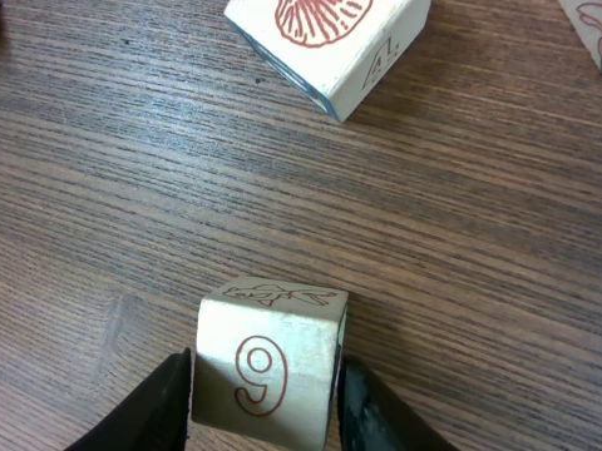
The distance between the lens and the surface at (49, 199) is 14 centimetres.
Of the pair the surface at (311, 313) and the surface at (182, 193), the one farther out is the surface at (182, 193).
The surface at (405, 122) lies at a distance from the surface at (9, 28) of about 14 centimetres.
